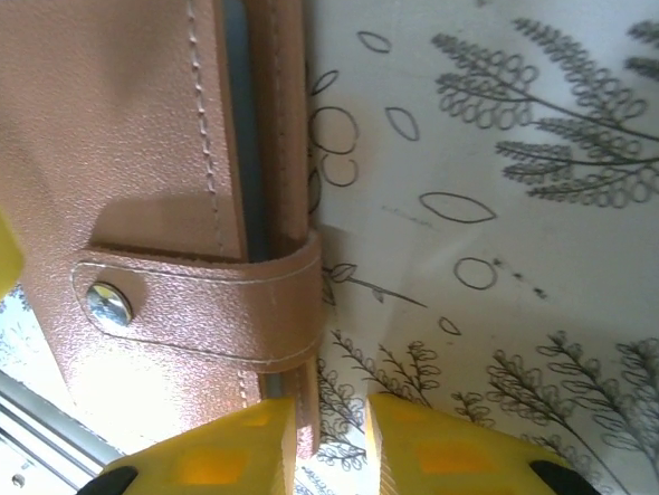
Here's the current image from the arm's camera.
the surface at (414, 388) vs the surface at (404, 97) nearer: the surface at (404, 97)
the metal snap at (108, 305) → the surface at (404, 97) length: 66 millimetres
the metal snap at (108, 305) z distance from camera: 84 millimetres
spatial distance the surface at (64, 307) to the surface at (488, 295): 91 millimetres
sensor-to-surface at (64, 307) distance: 98 millimetres
